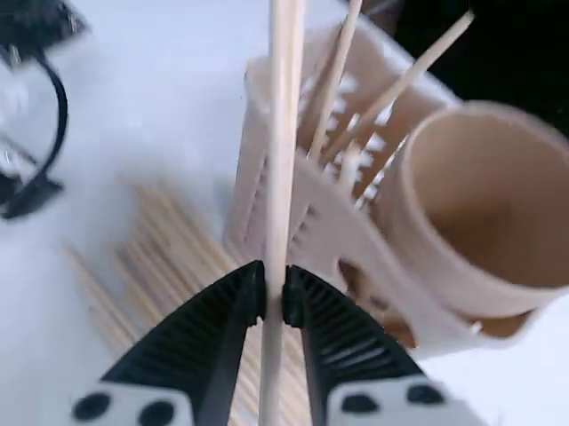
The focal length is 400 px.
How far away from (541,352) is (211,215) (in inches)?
11.00

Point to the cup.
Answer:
(485, 203)

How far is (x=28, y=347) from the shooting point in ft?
0.791

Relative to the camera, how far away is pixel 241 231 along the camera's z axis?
0.876ft

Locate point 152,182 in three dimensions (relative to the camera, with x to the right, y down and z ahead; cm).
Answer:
(-10.7, -2.4, 30.5)

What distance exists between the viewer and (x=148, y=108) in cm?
33.2

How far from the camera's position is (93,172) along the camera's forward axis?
0.298 meters

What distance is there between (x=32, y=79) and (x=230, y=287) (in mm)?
312

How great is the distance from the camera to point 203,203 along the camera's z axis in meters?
0.308

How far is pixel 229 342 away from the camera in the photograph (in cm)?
9.9

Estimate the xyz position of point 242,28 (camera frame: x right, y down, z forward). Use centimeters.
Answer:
(-5.0, -18.2, 39.6)

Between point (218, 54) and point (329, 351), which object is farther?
point (218, 54)

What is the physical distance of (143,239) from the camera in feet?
0.935

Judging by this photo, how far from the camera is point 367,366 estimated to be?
87 mm

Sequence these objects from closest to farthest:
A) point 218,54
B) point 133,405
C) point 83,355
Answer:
point 133,405, point 83,355, point 218,54

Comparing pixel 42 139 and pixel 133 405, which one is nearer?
pixel 133 405

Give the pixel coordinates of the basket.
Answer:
[268,177]

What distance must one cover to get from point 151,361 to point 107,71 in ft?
1.044

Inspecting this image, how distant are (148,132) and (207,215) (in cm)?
8.5
